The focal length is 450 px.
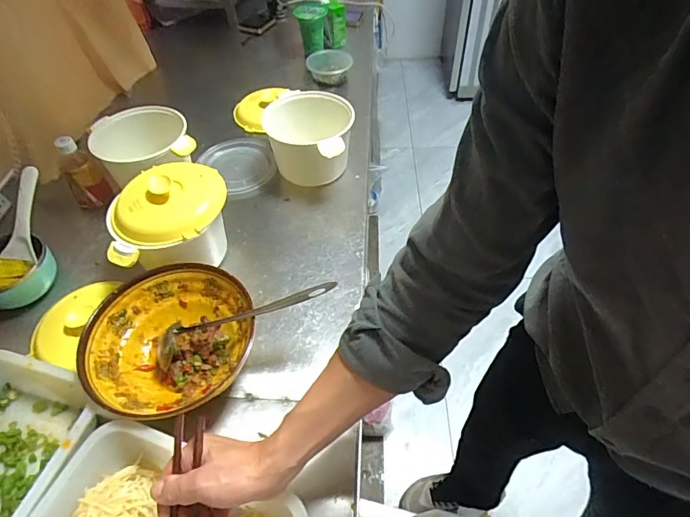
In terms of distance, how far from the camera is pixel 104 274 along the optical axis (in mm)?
783

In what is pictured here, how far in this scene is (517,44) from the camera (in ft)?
0.87

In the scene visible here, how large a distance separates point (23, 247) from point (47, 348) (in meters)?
0.18

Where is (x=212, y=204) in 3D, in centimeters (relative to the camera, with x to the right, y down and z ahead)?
(-20.5, -8.3, 69.4)

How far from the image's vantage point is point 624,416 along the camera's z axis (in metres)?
0.38

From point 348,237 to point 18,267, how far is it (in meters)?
0.53

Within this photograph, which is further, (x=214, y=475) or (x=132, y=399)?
(x=132, y=399)

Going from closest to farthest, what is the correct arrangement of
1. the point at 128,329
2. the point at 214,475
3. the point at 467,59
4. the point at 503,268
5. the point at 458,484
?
the point at 503,268
the point at 214,475
the point at 128,329
the point at 458,484
the point at 467,59

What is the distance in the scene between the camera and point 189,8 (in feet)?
4.85

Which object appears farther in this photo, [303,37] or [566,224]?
[303,37]

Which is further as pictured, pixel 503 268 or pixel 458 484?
pixel 458 484

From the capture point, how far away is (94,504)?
50.3 centimetres

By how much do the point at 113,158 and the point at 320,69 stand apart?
55.2 centimetres

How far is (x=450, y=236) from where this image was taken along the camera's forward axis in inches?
14.26

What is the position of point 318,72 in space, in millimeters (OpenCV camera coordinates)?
(-67, -468, 1129)

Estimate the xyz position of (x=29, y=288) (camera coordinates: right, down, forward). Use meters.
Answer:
(-0.519, 0.049, 0.738)

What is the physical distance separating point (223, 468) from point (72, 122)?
1192 millimetres

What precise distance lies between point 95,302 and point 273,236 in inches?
11.80

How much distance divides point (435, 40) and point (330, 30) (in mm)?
1502

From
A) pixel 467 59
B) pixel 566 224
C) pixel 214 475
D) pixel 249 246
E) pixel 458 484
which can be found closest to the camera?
pixel 566 224

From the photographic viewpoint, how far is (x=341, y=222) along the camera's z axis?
837mm

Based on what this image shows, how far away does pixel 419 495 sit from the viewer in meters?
1.16

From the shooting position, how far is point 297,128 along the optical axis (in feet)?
3.12
